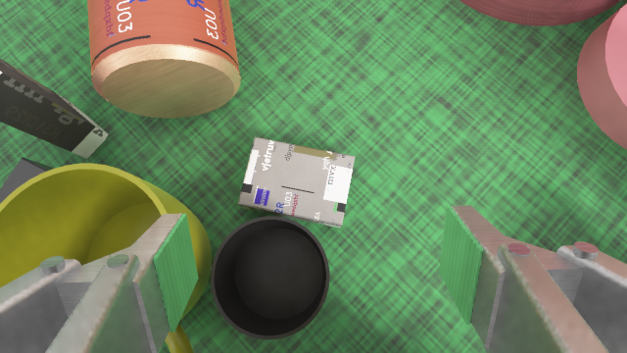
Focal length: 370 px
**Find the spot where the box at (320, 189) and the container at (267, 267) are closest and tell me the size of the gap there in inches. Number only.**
0.2

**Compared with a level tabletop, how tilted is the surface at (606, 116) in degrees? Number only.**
90

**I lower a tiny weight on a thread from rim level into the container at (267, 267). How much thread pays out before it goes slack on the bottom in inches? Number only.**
1.4

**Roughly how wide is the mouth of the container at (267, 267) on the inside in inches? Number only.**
2.1

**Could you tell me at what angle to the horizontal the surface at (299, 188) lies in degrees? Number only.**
0

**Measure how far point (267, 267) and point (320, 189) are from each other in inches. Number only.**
2.1

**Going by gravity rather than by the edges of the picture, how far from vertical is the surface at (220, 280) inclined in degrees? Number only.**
2

